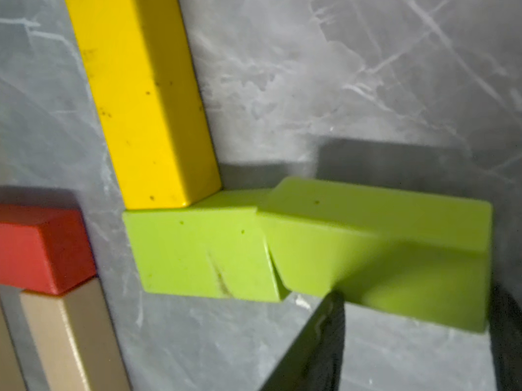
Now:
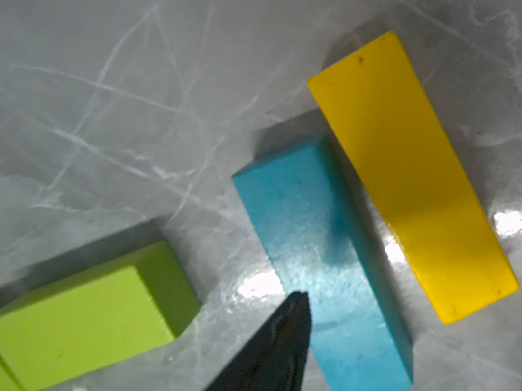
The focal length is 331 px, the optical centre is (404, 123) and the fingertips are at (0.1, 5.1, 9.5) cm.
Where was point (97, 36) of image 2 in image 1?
out of view
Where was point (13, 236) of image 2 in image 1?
[308, 112]
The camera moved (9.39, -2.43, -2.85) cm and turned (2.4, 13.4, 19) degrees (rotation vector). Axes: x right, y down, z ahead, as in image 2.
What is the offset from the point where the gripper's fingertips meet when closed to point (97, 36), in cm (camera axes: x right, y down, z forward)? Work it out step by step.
Match in image 1: out of view, so can't triangulate
Depth by eye ≈ 10.9 cm
Right of the camera ≈ -10.2 cm
Down from the camera ≈ -2.7 cm
From the fingertips = (right, down, depth) − fingertips = (-10.2, -2.7, 10.9) − (0.1, 5.1, 9.5) = (-10.3, -7.8, 1.4) cm
Between the fingers? no
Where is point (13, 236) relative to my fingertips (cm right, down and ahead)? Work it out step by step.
Match in image 1: (308, 112)
Lens distortion: small
With the camera's turn undone = (308, 112) rotated by (-2.4, -13.4, -19) degrees = (222, 174)
Parallax in x = 222 − 13 = 209 px
Pixels from centre = 222 − 404 = -182 px
Depth = (focal length × move right − pixels from centre × move ahead) / parallax = (331 × 9.39 − (-182) × (-2.85)) / 209 = (3108.09 − 518.7) / 209 = 2589.39 / 209 = 12.4 cm
Right of the camera ≈ -14.7 cm
Down from the camera ≈ 4.0 cm
From the fingertips = (right, down, depth) − fingertips = (-14.7, 4.0, 12.4) − (0.1, 5.1, 9.5) = (-14.8, -1.1, 2.9) cm
Between the fingers? no
